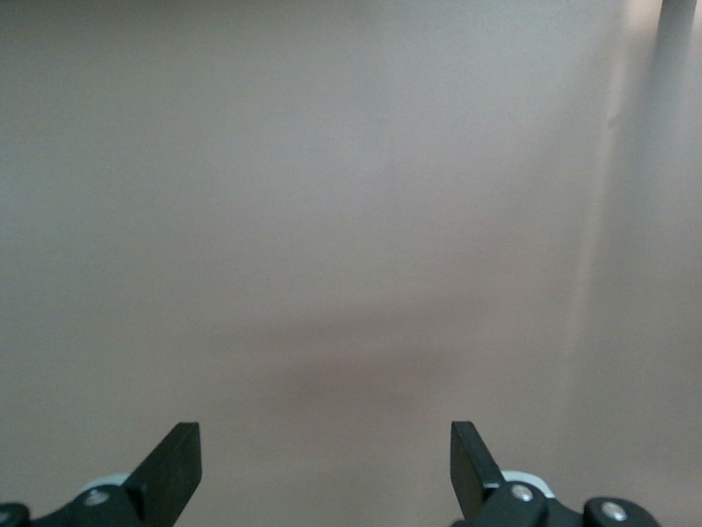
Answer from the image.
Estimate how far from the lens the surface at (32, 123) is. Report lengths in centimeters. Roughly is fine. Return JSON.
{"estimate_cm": 57}
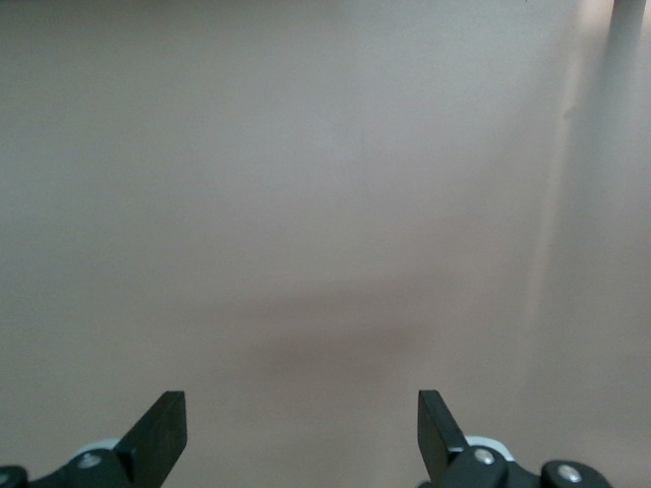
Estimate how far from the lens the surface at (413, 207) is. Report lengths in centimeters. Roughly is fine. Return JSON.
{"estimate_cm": 59}
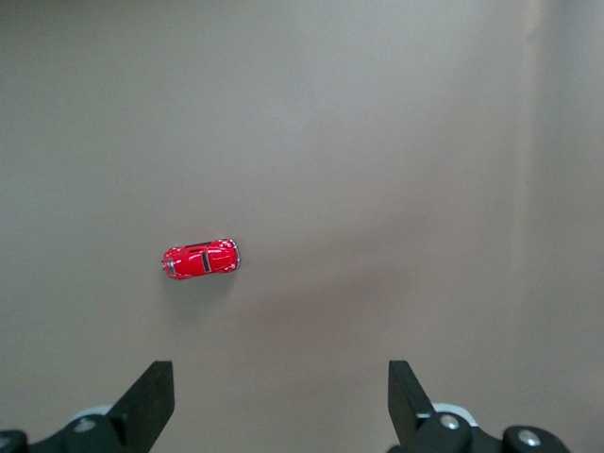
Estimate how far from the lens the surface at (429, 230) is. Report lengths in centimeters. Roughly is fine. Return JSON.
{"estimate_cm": 53}
